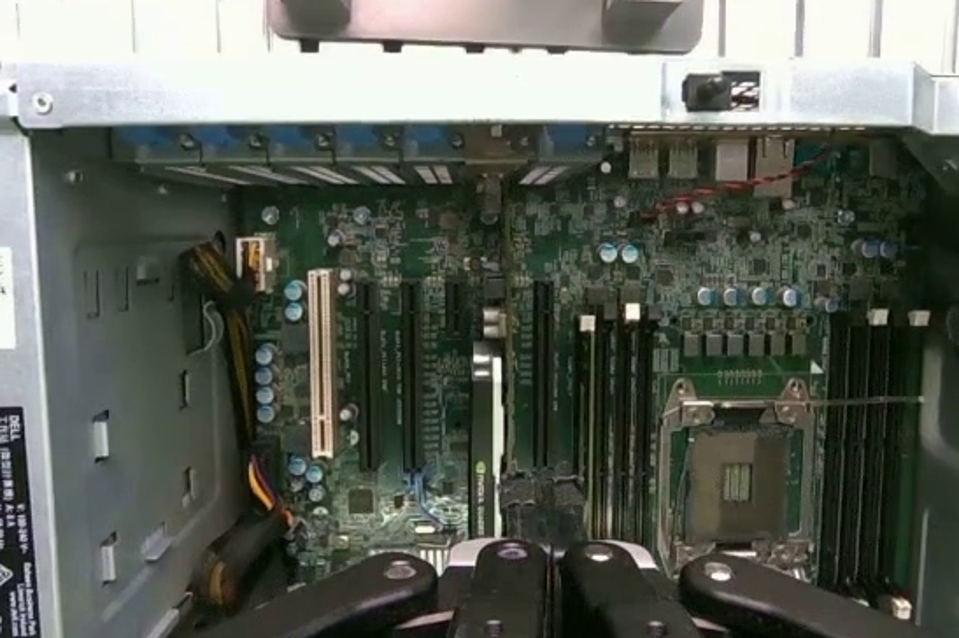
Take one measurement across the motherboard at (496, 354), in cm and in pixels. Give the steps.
True size: about 31.5 cm
Edge pixels: (254, 349), (915, 364)
Size in the image = sqrt((915 - 254)^2 + (364 - 349)^2) = 661 px
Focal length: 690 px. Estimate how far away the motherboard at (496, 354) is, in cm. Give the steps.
Depth = focal length * true size / size in the image = 690 * 31.5 / 661 = 32.9 cm
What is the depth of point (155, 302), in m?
0.24
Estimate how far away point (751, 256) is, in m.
0.33
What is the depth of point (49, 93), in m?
0.17
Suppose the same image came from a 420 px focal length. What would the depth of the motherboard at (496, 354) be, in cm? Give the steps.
Depth = focal length * true size / size in the image = 420 * 31.5 / 661 = 20.0 cm
